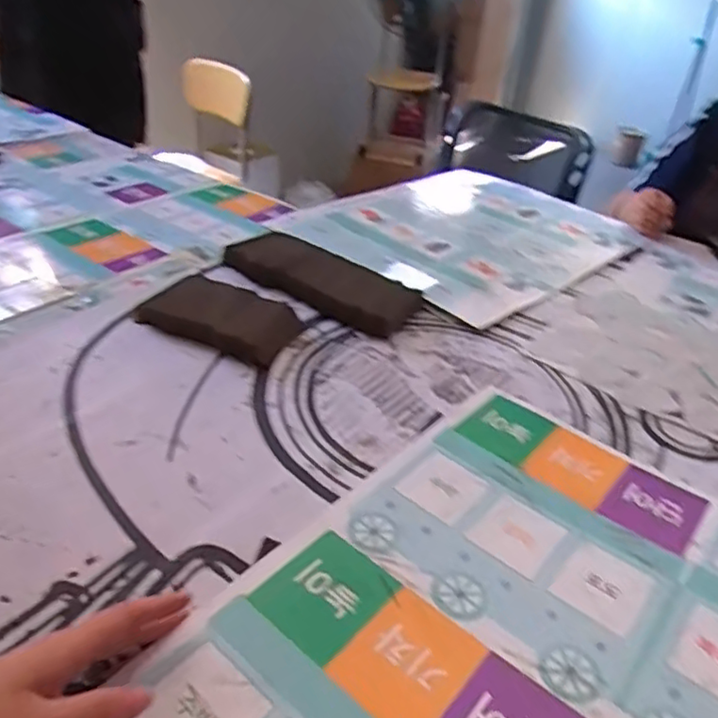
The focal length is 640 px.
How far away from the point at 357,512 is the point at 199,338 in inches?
11.44

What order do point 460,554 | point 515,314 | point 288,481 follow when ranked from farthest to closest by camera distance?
point 515,314
point 288,481
point 460,554

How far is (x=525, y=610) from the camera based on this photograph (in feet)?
1.475

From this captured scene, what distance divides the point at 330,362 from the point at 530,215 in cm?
59.2

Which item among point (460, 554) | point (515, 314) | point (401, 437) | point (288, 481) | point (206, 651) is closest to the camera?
point (206, 651)

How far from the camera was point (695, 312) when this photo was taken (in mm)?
866

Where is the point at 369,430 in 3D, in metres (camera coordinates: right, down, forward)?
(0.010, 0.067, 0.610)

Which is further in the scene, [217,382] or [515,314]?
[515,314]

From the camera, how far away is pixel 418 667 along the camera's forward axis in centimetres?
41.0

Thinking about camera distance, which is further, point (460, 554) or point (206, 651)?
point (460, 554)

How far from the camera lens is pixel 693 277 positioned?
0.949 m

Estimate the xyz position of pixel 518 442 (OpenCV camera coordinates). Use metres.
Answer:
(0.151, 0.079, 0.607)

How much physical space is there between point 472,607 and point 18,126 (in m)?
1.452

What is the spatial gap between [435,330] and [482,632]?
1.281ft

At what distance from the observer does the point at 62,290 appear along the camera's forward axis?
0.758 m

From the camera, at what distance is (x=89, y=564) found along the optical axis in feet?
1.507

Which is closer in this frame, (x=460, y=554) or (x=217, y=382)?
(x=460, y=554)

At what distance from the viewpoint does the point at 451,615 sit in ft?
1.455

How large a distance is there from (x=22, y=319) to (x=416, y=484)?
0.481m

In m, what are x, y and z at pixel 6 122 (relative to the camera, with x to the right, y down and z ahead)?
(-0.804, -0.538, 1.466)

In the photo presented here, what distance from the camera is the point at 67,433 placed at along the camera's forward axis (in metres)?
0.563

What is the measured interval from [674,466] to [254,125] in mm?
1974

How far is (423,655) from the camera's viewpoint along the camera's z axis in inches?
16.40
